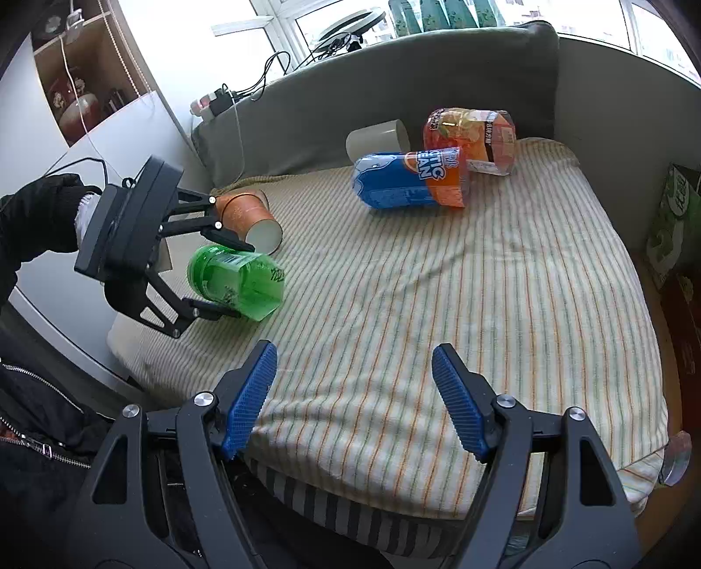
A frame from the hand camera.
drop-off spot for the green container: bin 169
Operator: The blue-and-orange cup at [412, 180] — depth? Tell me briefly.
Robot: Roughly 251 millimeters from the viewpoint.
Operator: Taking depth into account, what's the distance between the white cup at [377, 140] and the grey backrest at [394, 92]? Answer in a sentence.
Robot: I get 92 millimeters.
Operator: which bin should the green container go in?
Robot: it should go in bin 169.
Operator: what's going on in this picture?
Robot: black grippers are reaching over a striped cloth seat with several cups and cut-off bottles lying on it, in front of a grey backrest by a window.
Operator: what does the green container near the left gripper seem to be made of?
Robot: it looks like see-through plastic.
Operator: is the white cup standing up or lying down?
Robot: it's lying on its side.
Operator: Pixel [543, 220] closer than 100 millimeters to the lens? (yes/no)
Robot: No.
